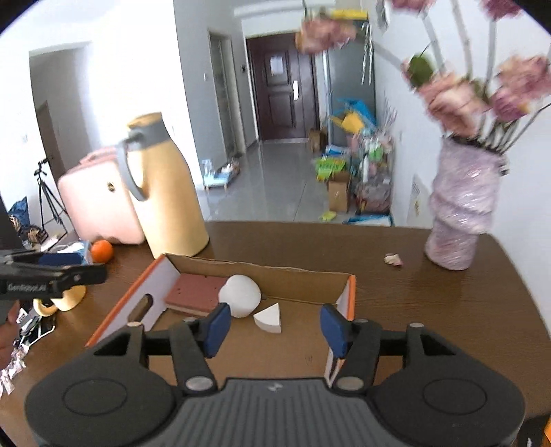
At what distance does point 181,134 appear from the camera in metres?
2.544

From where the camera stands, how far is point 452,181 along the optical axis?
34.0cm

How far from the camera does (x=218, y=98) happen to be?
312.6cm

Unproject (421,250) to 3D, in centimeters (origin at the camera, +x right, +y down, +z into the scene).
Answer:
(30.4, 0.7, 47.8)

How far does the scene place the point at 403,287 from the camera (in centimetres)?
40.4

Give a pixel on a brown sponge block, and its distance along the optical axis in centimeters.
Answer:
[194, 293], 40.1 centimeters

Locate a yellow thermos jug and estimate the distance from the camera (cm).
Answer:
(165,192), 44.6 cm

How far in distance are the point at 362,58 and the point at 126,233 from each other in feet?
9.277

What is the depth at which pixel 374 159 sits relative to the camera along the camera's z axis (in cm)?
172.1

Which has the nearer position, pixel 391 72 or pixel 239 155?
pixel 391 72

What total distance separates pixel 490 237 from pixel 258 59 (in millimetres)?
4719

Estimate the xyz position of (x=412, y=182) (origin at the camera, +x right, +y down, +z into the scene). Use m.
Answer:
(0.797, -0.380, 1.323)

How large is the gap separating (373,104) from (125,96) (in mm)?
2916

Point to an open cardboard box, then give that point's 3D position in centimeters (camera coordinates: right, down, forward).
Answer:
[303,275], at (3.9, 4.1, 37.1)

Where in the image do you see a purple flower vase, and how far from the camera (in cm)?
(458, 209), 34.9 cm

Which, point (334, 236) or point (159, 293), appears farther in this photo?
point (334, 236)

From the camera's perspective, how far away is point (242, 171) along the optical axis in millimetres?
3414

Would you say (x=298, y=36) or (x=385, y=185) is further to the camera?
(x=385, y=185)

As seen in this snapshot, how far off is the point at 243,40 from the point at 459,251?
16.229ft

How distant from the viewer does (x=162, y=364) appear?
1.063ft

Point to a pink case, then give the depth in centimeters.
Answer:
(96, 203), 52.8 centimeters

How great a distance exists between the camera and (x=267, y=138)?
4567mm
